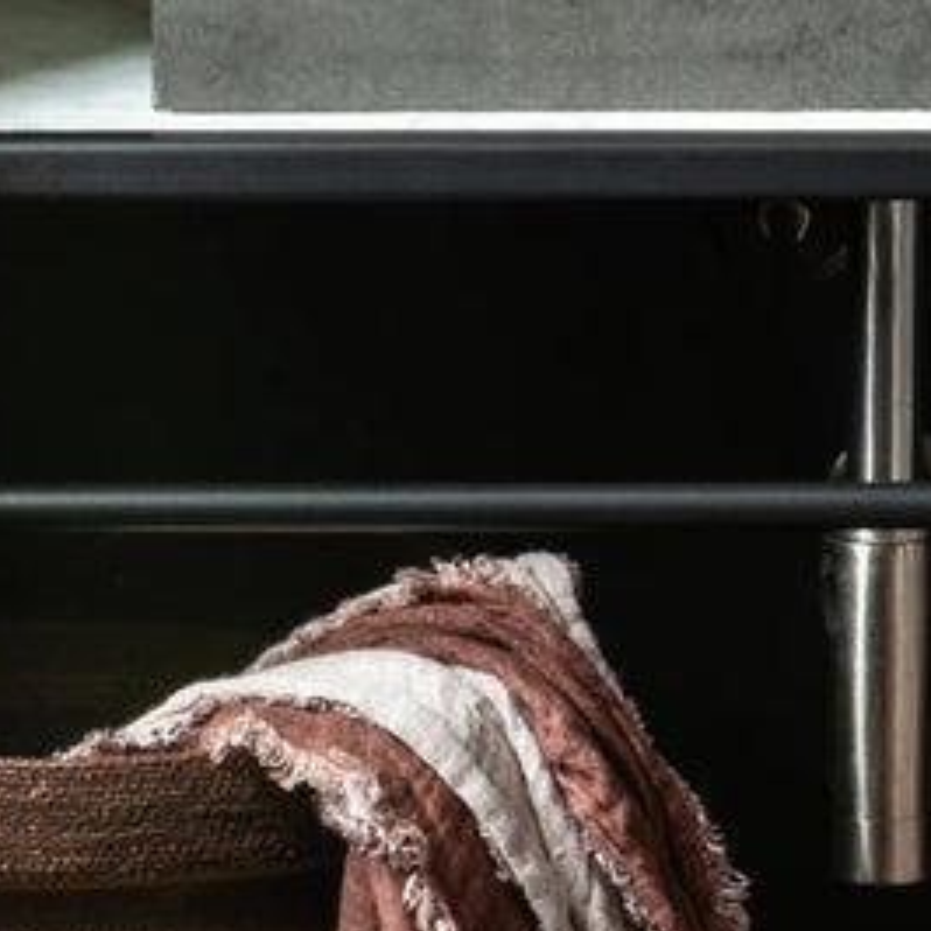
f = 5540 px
Tell me if the metal pipe at (883, 586) would slide into a 0.02 m opening without touching the sides.
No.
How long is the metal pipe at (883, 586) physically? I need it in m. Digits only.
0.3
